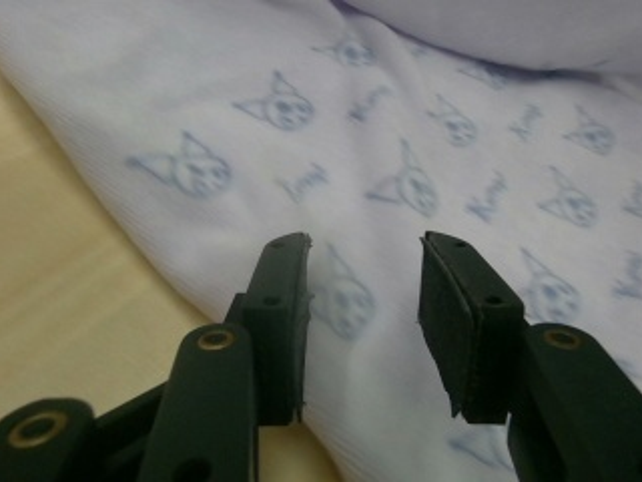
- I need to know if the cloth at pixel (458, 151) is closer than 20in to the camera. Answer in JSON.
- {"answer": true}
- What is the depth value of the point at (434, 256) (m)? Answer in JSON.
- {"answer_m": 0.093}
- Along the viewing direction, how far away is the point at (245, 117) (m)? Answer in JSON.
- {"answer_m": 0.161}
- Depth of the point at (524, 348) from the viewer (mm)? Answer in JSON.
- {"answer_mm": 68}
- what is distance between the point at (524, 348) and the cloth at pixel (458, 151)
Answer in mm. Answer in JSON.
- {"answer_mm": 132}
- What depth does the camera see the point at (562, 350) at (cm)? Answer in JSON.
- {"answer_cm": 6.5}
